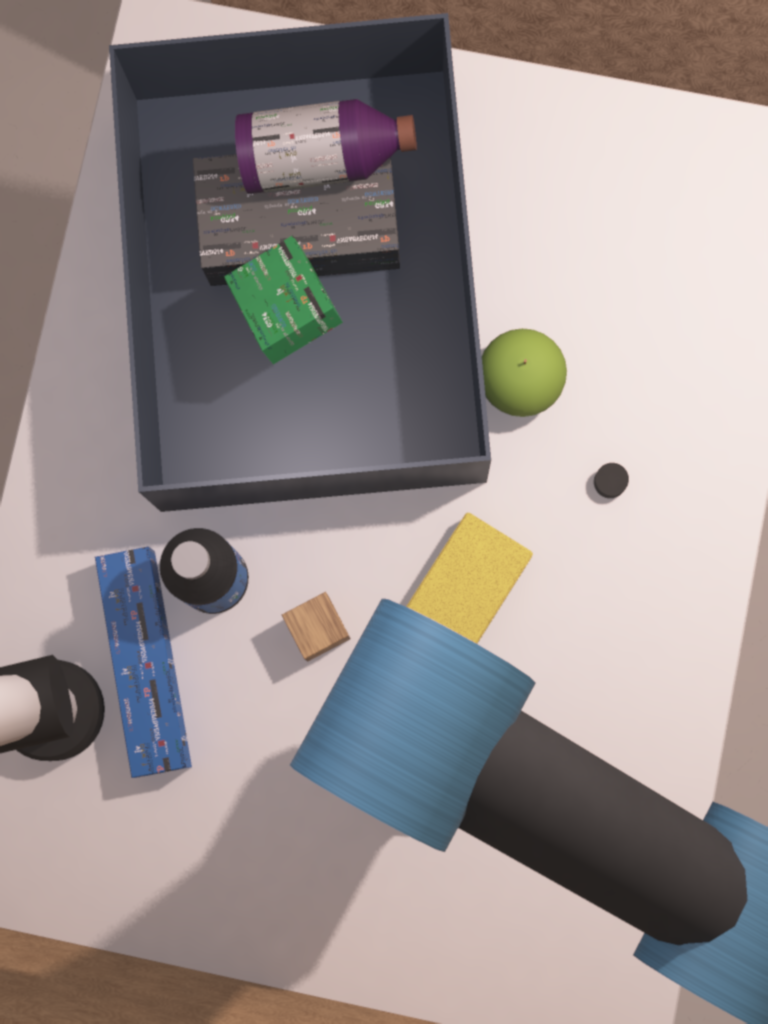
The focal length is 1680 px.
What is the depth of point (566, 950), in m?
1.473
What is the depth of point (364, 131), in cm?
143.3
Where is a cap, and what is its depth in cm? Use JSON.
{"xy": [611, 480], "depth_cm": 151.2}
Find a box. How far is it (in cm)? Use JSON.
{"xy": [143, 662], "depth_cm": 148.3}
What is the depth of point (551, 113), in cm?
158.3
